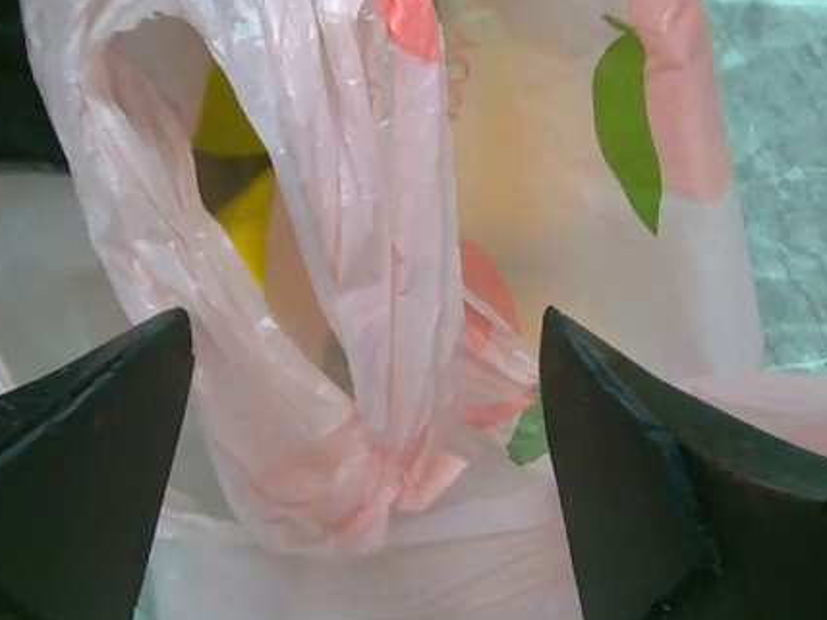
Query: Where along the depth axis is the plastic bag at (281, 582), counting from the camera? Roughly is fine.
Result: Roughly 0.27 m
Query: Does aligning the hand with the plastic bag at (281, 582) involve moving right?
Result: No
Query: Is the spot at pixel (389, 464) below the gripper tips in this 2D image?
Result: Yes
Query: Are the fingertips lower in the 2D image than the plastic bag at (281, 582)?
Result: No
